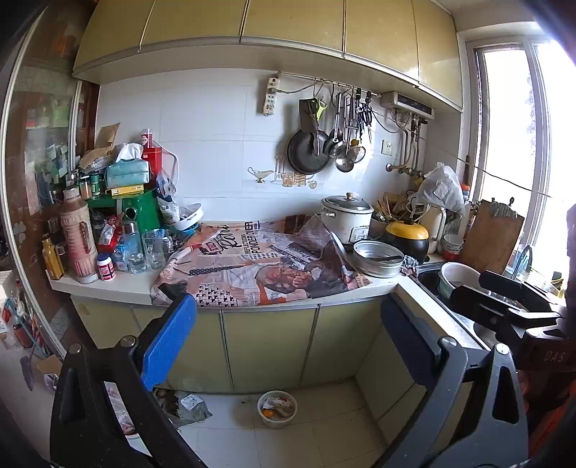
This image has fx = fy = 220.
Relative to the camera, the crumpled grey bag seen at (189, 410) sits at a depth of 0.753 metres.
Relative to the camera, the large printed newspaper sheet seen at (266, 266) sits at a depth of 0.830 metres.
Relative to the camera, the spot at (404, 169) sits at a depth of 1.210 metres.
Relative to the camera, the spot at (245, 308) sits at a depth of 0.694 metres.
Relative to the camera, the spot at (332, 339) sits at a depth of 0.853 metres.
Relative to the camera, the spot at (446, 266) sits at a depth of 0.811 metres.
